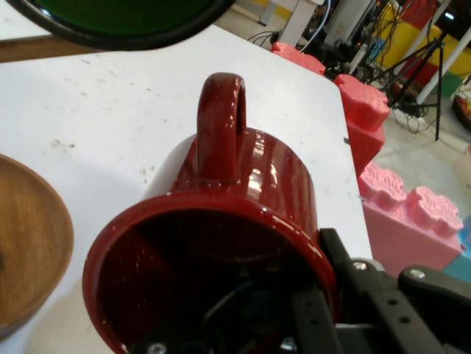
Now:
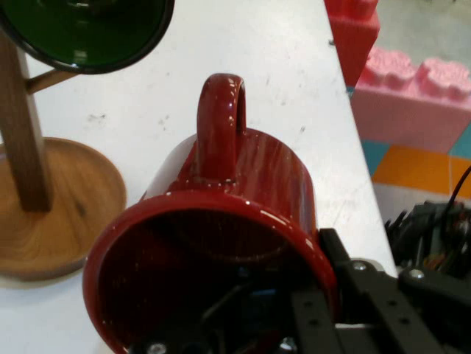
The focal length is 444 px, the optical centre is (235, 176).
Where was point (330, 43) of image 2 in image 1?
[345, 140]
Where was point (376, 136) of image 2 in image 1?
hidden
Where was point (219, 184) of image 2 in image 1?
moved
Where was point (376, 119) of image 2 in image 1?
hidden
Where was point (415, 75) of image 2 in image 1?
[405, 199]
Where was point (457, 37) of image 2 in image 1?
[435, 175]
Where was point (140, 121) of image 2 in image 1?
[117, 164]
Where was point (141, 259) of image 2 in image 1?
moved
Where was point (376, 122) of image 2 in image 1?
hidden
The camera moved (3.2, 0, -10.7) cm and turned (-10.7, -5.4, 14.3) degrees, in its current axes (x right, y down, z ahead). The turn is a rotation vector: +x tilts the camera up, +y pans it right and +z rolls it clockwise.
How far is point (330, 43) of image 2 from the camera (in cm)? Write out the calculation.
Same point in image 1: (345, 140)
Lens distortion: small
With the camera's turn undone = (345, 140) rotated by (10.7, 5.4, -14.3) degrees = (372, 19)
Disparity in x = 372 - 330 = 42 px
Pixels from centre = 372 - 235 = 137 px
Depth = (focal length × move right - pixels from centre × move ahead) / disparity = (444 × 3.2 - 137 × (-10.7)) / 42 = (1420.8 - (-1465.9)) / 42 = 2886.7 / 42 = 68.7 cm
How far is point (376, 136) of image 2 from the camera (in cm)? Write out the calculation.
Same point in image 1: hidden, so can't triangulate
Depth ≈ 113.3 cm
